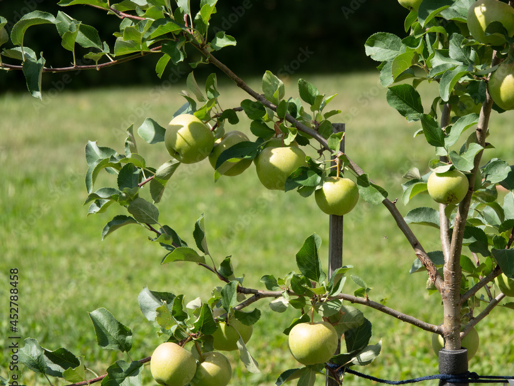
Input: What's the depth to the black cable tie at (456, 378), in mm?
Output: I'd estimate 1249 millimetres.
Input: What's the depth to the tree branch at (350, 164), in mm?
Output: I'd estimate 1231 millimetres.
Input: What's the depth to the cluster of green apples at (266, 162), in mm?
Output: I'd estimate 1204 millimetres.
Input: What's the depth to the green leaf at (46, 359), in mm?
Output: I'd estimate 1201 millimetres.
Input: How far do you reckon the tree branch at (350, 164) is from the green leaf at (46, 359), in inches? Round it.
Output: Roughly 20 inches.
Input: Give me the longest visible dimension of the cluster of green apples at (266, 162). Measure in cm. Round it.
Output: Best guess, 28 centimetres.
